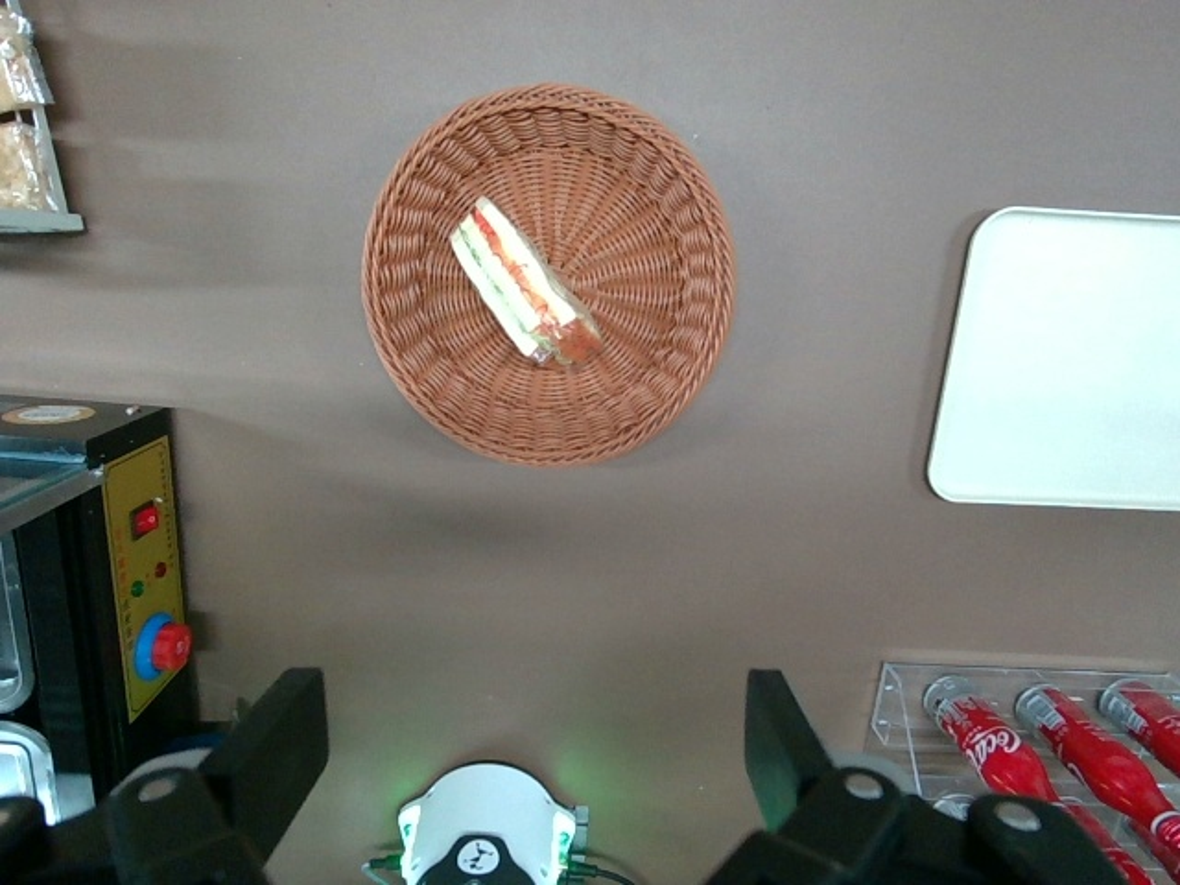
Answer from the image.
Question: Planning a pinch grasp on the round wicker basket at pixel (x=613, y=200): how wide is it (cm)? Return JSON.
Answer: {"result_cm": 29.0}

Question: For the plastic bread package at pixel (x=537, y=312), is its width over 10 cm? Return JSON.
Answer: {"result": false}

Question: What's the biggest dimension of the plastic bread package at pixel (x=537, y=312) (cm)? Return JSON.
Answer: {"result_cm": 14.6}

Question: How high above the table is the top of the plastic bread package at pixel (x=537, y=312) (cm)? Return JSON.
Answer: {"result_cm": 13.2}

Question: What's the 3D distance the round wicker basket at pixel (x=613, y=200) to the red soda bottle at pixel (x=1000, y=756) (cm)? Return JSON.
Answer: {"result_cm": 58.9}

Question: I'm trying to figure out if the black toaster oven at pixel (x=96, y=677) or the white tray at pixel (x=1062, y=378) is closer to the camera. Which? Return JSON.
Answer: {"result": "black toaster oven"}

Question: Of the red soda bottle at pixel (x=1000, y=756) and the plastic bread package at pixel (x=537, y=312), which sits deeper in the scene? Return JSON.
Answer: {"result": "red soda bottle"}

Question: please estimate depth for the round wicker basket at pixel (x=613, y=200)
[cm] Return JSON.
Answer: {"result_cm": 58.7}

